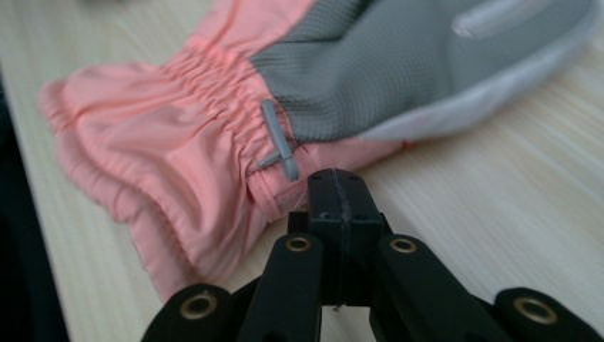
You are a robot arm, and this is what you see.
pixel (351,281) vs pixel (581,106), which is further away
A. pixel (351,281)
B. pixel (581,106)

B. pixel (581,106)

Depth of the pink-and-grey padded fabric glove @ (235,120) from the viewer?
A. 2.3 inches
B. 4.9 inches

B. 4.9 inches

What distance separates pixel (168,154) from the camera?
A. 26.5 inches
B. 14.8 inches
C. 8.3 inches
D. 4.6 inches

D. 4.6 inches

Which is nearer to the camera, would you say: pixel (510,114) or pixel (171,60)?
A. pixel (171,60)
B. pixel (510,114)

B. pixel (510,114)

